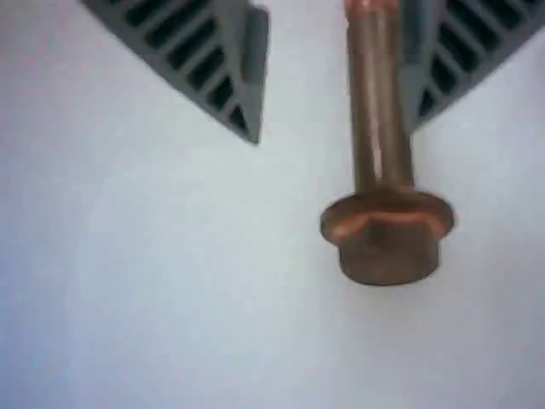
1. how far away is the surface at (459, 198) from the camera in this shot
Maybe 18.0 cm.
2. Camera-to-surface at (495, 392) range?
Depth: 20.1 cm.
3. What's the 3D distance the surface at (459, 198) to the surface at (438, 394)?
They're about 10.3 cm apart.
